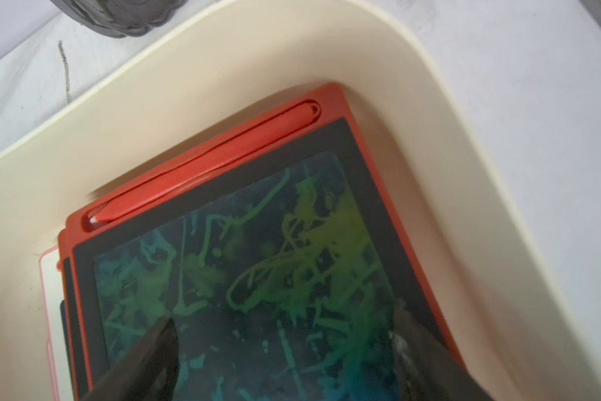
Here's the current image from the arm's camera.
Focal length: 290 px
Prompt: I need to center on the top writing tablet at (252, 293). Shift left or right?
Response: Looks like left.

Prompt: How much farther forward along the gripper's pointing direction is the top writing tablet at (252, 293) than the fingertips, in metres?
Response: 0.020 m.

